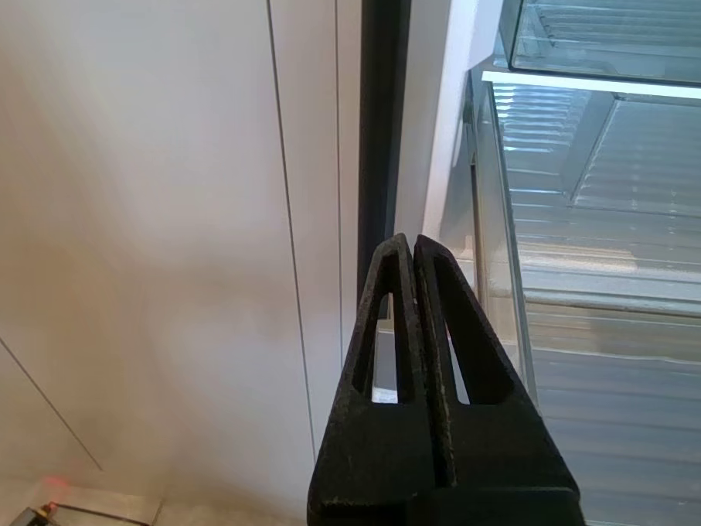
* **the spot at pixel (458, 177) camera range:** 439 mm.
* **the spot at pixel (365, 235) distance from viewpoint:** 513 mm.
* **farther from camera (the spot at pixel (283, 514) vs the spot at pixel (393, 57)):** The spot at pixel (283, 514).
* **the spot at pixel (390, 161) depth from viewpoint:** 444 mm.
